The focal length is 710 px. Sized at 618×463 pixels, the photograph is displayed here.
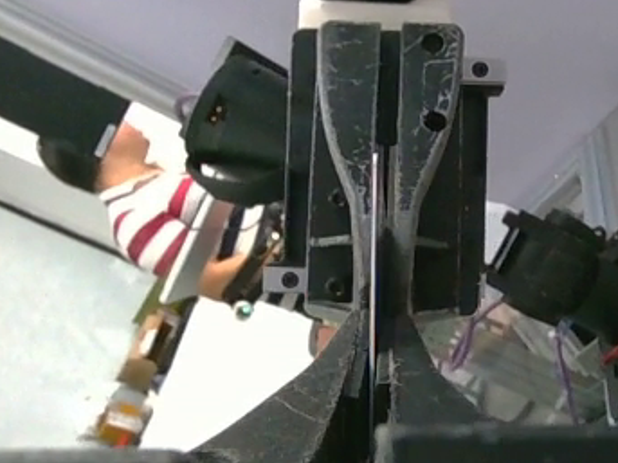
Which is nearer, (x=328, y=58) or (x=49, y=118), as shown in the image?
(x=328, y=58)

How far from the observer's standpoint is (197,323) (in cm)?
317.3

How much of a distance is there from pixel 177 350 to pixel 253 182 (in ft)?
9.468

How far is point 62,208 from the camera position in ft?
11.460

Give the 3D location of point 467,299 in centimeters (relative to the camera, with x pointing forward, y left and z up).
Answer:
(24.3, -5.5, -2.4)

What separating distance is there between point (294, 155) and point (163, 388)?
2.866m

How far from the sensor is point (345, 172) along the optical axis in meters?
0.212

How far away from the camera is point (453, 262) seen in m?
0.238

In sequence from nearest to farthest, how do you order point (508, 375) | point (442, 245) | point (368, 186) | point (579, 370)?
point (368, 186) < point (442, 245) < point (579, 370) < point (508, 375)

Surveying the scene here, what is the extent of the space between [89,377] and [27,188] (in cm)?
94.3

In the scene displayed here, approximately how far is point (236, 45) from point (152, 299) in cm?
282.9

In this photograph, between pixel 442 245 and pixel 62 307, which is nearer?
pixel 442 245

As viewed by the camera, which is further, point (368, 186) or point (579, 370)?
point (579, 370)

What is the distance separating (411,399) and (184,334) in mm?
3133

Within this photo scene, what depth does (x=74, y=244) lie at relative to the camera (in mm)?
3527

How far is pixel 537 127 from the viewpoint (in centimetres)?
82.3

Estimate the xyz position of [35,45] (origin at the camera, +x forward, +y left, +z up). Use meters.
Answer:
(0.868, 0.313, 0.215)

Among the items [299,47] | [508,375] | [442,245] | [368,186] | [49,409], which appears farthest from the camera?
[49,409]

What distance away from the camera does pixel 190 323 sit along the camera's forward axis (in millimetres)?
3170

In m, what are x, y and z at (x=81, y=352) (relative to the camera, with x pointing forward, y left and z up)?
(3.197, 0.965, -0.520)

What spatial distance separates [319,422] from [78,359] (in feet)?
10.726

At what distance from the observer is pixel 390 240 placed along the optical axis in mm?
183

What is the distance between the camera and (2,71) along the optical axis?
3.567 feet
